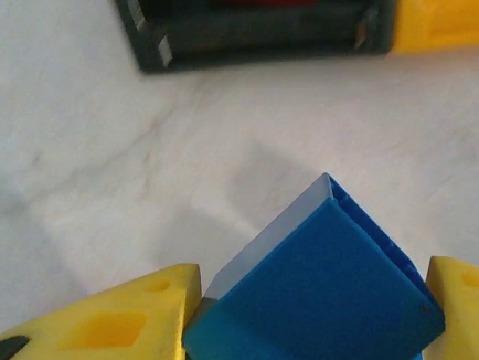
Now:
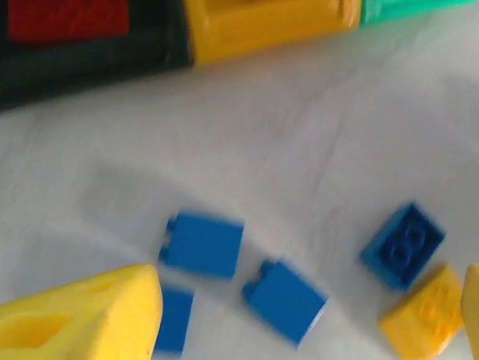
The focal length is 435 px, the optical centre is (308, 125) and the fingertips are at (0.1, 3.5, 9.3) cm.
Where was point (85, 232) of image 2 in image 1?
[231, 215]
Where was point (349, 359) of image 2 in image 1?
out of view
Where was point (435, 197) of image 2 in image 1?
out of view
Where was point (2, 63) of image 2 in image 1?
[179, 22]
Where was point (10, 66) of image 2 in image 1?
[186, 27]
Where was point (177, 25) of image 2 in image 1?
[382, 6]
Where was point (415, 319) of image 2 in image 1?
out of view
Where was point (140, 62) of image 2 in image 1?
[327, 41]
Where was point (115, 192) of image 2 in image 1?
[269, 180]
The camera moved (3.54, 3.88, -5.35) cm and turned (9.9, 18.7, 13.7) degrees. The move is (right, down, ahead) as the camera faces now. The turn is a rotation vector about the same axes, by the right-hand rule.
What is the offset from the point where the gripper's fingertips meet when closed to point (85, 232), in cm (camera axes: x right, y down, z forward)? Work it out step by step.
In image 1: (231, 215)
Lens distortion: small
Without the rotation = (231, 215) rotated by (-9.9, -18.7, -13.7) degrees = (100, 351)
Disparity in y = 351 - 232 = 119 px
Pixels from centre = 351 - 125 = 226 px
Depth = (focal length * move down - pixels from centre * move ahead) / disparity = (435 * 3.88 - 226 * (-5.35)) / 119 = (1687.8 - (-1209.1)) / 119 = 2896.9 / 119 = 24.3 cm
Right of the camera = (x - centre x) * depth / focal length = (85 - 308) * 24.3 / 435 = -12.5 cm
Down from the camera = (y - centre y) * depth / focal length = (232 - 125) * 24.3 / 435 = 6.0 cm
Offset = (right, down, depth) - fingertips = (-12.5, 6.0, 24.3) - (0.1, 3.5, 9.3) = (-12.6, 2.5, 15.0) cm
Between the fingers? no
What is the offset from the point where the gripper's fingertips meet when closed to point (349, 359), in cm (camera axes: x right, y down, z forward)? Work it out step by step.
In image 1: out of view, so can't triangulate
Estimated depth ~ 25.7 cm
Right of the camera ~ 2.5 cm
Down from the camera ~ 14.0 cm
Offset = (right, down, depth) - fingertips = (2.5, 14.0, 25.7) - (0.1, 3.5, 9.3) = (2.4, 10.5, 16.4) cm
Between the fingers? no
